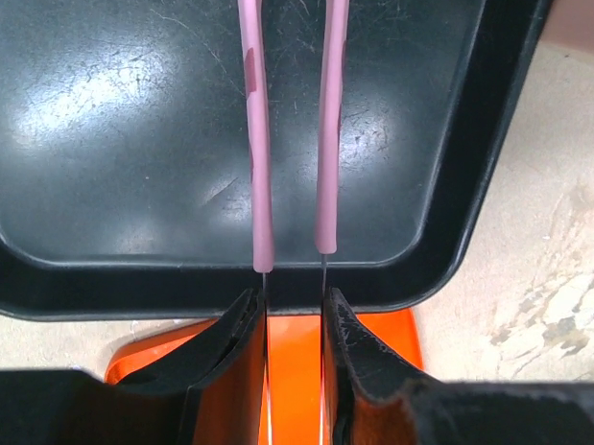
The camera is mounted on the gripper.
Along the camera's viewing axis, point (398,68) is 17.9 cm out.
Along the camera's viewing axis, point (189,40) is 16.6 cm out.
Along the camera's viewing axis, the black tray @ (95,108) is 17.6 cm out.
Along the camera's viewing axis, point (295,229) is 21.6 cm out.
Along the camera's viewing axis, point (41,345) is 23.9 cm out.
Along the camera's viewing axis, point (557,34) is 15.2 cm out.
